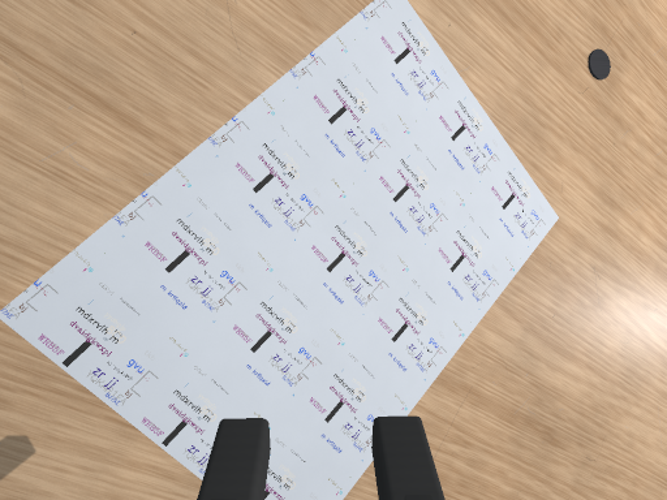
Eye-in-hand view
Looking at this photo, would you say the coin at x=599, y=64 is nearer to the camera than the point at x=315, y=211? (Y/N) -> N
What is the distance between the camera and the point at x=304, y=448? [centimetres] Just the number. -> 24.7
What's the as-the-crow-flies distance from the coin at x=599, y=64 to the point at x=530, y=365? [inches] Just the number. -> 9.9
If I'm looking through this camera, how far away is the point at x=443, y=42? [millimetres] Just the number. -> 288
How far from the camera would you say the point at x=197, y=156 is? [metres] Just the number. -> 0.226
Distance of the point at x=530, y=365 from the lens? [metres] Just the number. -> 0.313
